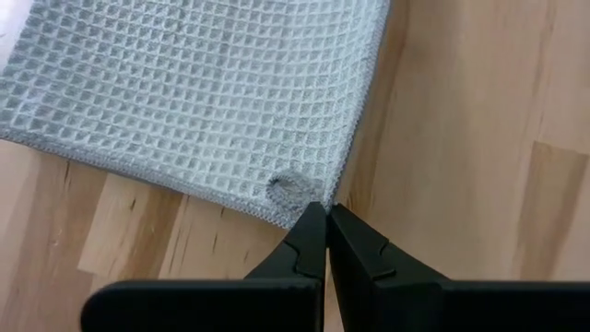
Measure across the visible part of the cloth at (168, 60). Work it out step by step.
Physical size ≈ 17.5 cm
Endpoints: (28, 16), (357, 120)
Apparent size = √((357 − 28)² + (120 − 16)²) = 345 px
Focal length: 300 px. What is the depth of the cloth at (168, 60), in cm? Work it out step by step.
Distance = focal length × physical size / apparent size = 300 × 17.5 / 345 = 15.2 cm
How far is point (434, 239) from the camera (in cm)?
16.8
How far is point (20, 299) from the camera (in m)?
0.162
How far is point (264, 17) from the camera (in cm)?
16.2
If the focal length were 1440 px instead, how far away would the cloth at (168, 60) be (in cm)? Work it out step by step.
Distance = focal length × physical size / apparent size = 1440 × 17.5 / 345 = 73.0 cm
